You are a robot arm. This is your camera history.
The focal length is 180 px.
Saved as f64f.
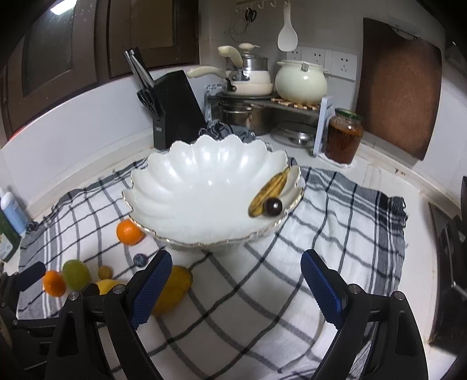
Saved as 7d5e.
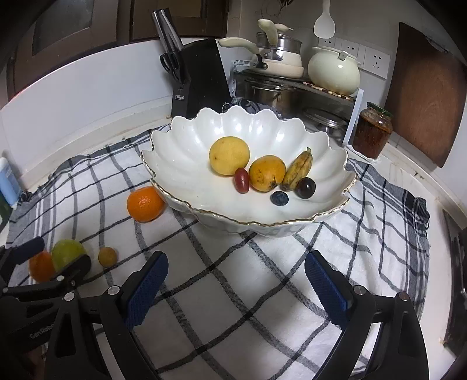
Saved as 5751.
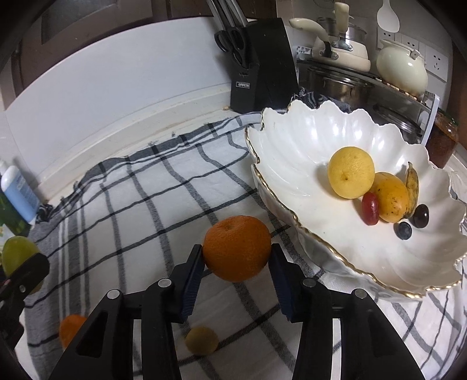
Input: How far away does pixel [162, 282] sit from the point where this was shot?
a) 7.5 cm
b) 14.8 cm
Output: a) 7.5 cm
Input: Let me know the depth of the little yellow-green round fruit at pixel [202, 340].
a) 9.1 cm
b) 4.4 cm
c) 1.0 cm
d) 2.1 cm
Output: a) 9.1 cm
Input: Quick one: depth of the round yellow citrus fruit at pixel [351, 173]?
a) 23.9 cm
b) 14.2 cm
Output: b) 14.2 cm
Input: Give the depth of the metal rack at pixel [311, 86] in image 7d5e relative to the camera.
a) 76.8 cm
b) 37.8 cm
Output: b) 37.8 cm
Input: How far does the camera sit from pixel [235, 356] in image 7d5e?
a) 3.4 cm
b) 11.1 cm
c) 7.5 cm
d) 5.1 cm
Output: b) 11.1 cm
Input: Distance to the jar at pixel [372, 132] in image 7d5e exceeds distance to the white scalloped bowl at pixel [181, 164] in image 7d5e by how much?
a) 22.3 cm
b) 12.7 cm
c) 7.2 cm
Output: c) 7.2 cm
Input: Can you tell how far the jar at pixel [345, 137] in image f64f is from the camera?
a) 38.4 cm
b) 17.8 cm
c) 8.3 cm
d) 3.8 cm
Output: a) 38.4 cm
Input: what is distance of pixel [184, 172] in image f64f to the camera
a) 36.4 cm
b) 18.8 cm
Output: a) 36.4 cm
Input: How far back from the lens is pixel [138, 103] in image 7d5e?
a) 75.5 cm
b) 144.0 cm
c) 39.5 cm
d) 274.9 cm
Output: c) 39.5 cm
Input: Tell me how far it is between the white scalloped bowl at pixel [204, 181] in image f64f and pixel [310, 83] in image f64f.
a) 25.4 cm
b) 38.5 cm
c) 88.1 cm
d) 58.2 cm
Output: b) 38.5 cm
